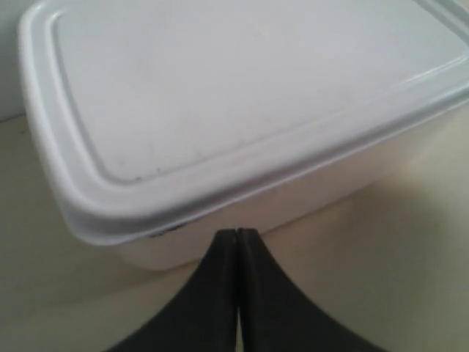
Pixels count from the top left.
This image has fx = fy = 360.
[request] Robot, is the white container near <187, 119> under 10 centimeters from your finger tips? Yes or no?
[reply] yes
